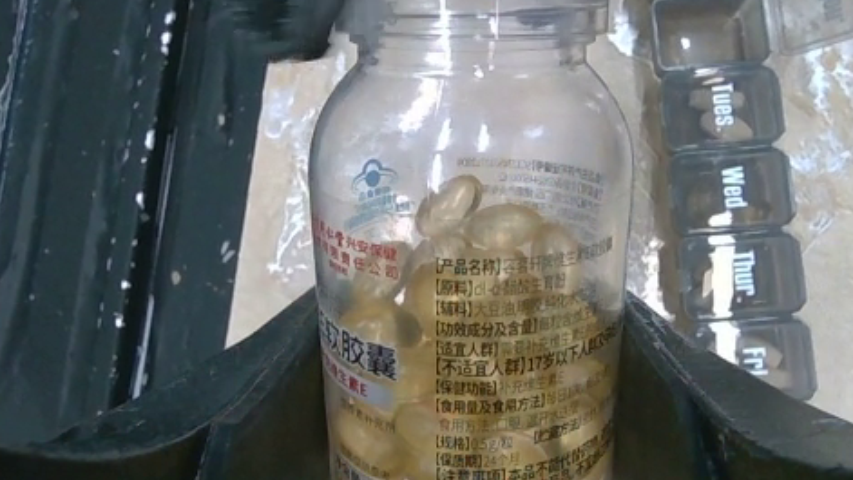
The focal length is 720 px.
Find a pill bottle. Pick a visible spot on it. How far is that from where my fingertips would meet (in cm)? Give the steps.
Where the fingertips would meet: pixel (473, 298), depth ≈ 14.9 cm
Pill bottle: pixel (471, 160), depth ≈ 9.4 cm
Ahead = object depth − fingertip depth = 9.4 − 14.9 = -5.5 cm
Right of the fingertips ≈ 0.0 cm
Down from the fingertips ≈ -2.5 cm
Total distance = √(ahead² + right² + down²) = √((-5.5)² + 0.0² + (-2.5)²) = 6.0 cm
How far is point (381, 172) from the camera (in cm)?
9.6
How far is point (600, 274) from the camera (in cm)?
10.5
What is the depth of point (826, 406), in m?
0.248
